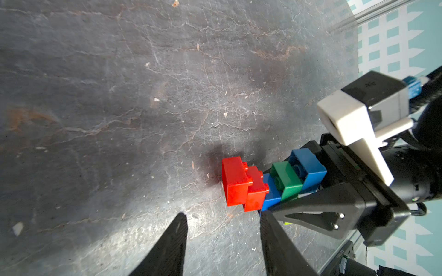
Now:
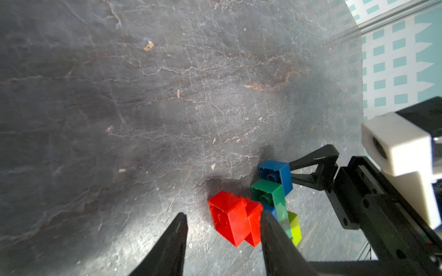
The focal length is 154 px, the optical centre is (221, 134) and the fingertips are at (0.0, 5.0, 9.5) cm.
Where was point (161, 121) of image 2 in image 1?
[184, 66]
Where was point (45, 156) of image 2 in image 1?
[104, 75]
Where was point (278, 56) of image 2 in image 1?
[280, 30]
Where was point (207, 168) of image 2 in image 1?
[220, 114]
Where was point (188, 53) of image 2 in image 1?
[205, 14]
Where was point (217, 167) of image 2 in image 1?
[229, 115]
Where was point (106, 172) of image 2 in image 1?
[145, 98]
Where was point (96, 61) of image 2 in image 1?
[137, 8]
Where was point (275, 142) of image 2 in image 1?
[277, 106]
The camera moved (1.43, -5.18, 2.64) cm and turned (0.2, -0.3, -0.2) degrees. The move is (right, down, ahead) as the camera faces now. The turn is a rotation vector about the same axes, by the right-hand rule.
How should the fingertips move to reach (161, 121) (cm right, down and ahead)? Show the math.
Match in image 1: (184, 66)
Lens distortion: small, but non-square pixels can throw off triangulation
Depth by eye ≈ 12.6 cm
Right of the camera = (x − centre x) × depth ÷ focal length = (161 − 221) × 12.6 ÷ 154 = -4.9 cm
Down from the camera = (y − centre y) × depth ÷ focal length = (121 − 134) × 12.6 ÷ 154 = -1.1 cm
From the fingertips = (right, down, depth) − fingertips = (-4.9, -1.1, 12.6) − (0.0, 5.0, 9.5) = (-4.9, -6.1, 3.1) cm
Would the fingertips close on that exact spot? no
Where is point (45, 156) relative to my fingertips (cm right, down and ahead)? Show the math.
Match in image 1: (104, 75)
Lens distortion: small, but non-square pixels can throw off triangulation
Depth by eye ≈ 8.7 cm
Right of the camera = (x − centre x) × depth ÷ focal length = (45 − 221) × 8.7 ÷ 154 = -9.9 cm
Down from the camera = (y − centre y) × depth ÷ focal length = (156 − 134) × 8.7 ÷ 154 = 1.2 cm
From the fingertips = (right, down, depth) − fingertips = (-9.9, 1.2, 8.7) − (0.0, 5.0, 9.5) = (-9.9, -3.8, -0.8) cm
Would the fingertips close on that exact spot? no
